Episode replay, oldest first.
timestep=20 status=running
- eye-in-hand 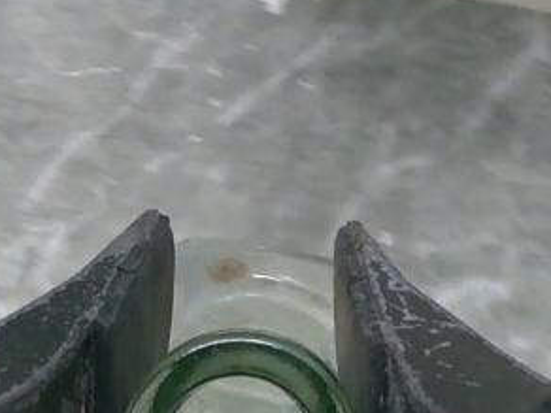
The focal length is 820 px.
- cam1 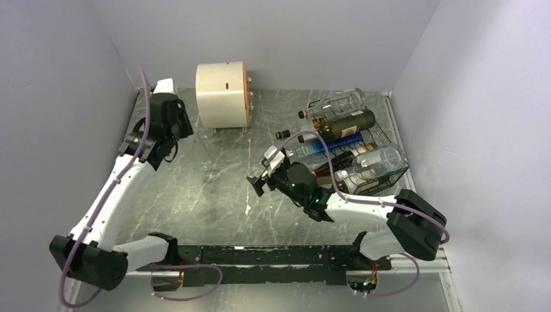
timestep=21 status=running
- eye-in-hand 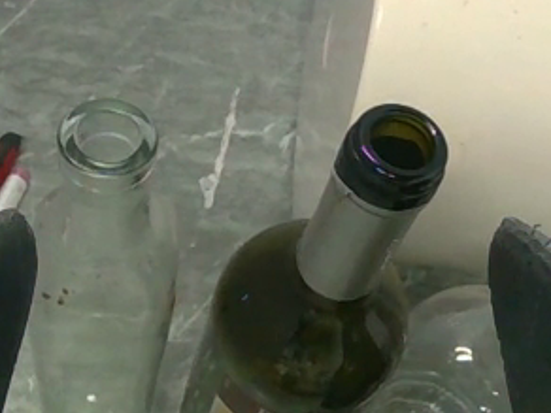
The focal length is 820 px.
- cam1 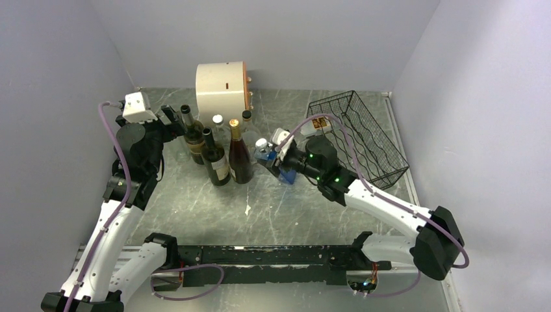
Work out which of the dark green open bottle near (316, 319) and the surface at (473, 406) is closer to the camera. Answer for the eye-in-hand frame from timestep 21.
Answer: In the depth comparison of the dark green open bottle near (316, 319) and the surface at (473, 406), the closer one is the dark green open bottle near (316, 319).
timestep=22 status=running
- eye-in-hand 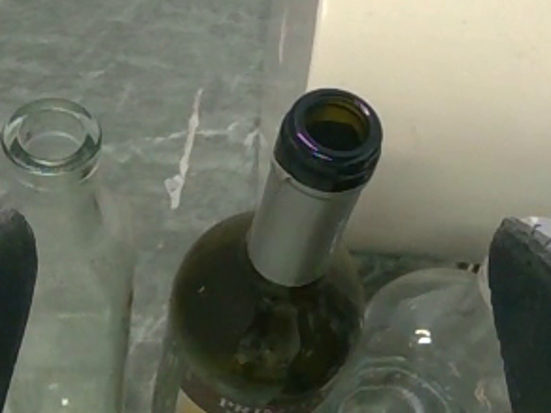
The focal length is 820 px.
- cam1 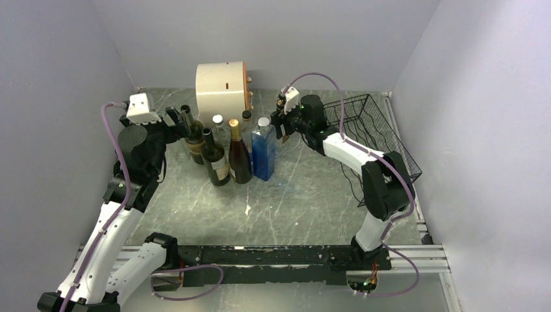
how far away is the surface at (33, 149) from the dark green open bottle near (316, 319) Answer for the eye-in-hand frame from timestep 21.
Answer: Going straight from the dark green open bottle near (316, 319) to the surface at (33, 149) covers 31 cm.
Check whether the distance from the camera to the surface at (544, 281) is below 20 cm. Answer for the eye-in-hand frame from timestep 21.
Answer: yes
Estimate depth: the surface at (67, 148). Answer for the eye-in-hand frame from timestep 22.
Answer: The surface at (67, 148) appears at a camera distance of 24 cm.
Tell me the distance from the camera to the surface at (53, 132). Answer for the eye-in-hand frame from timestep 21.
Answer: Measured from the camera, the surface at (53, 132) is 54 cm away.
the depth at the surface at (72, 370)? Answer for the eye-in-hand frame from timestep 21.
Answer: The surface at (72, 370) sits 35 cm from the camera.
